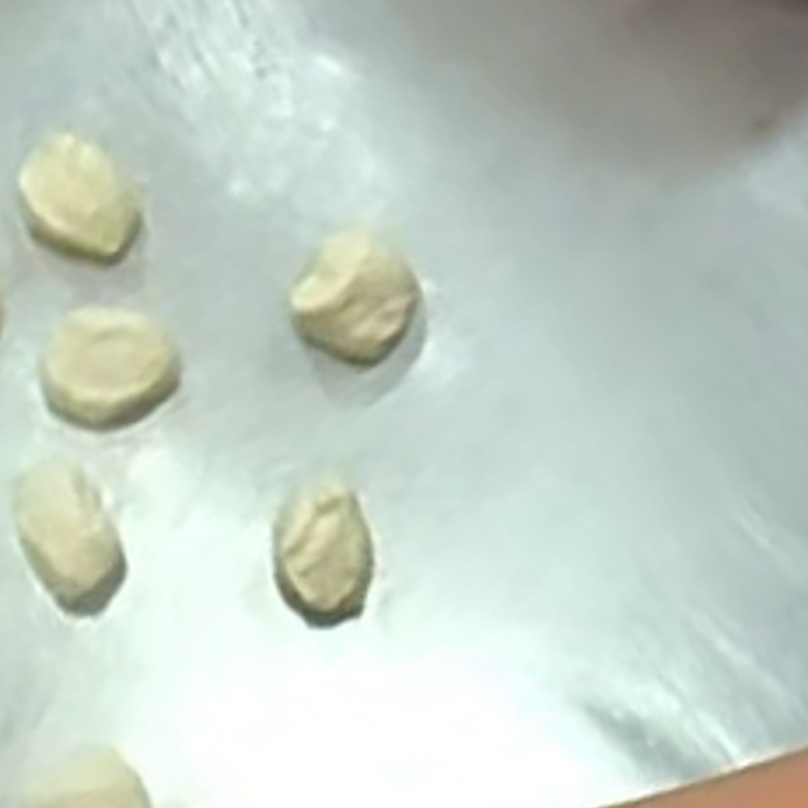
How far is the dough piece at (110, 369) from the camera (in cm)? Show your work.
Edges: (39, 368), (181, 368)
Real size ≈ 3.9 cm
Size in pixels = 181 − 39 = 142 px
Focal length ≈ 2090 px
Depth = focal length × real size / size in pixels = 2090 × 3.9 / 142 = 57.4 cm
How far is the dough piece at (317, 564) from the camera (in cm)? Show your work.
Edges: (324, 484), (323, 627)
Real size ≈ 3.7 cm
Size in pixels = √((324 − 323)² + (627 − 484)²) = 143 px
Depth = focal length × real size / size in pixels = 2090 × 3.7 / 143 = 54.1 cm
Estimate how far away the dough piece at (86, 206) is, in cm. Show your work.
Edges: (77, 136), (78, 260)
Real size ≈ 3.5 cm
Size in pixels = √((78 − 77)² + (260 − 136)²) = 124 px
Depth = focal length × real size / size in pixels = 2090 × 3.5 / 124 = 59.0 cm
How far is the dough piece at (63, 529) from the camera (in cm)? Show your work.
Edges: (33, 467), (104, 607)
Real size ≈ 4.1 cm
Size in pixels = √((104 − 33)² + (607 − 467)²) = 157 px
Depth = focal length × real size / size in pixels = 2090 × 4.1 / 157 = 54.6 cm
